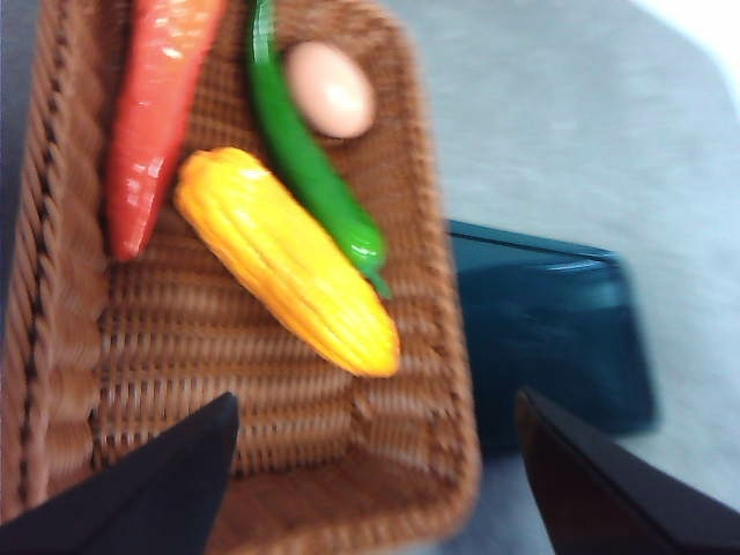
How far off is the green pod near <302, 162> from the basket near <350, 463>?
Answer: About 16.5cm
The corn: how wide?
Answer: About 4.6cm
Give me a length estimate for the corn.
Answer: About 14.5cm
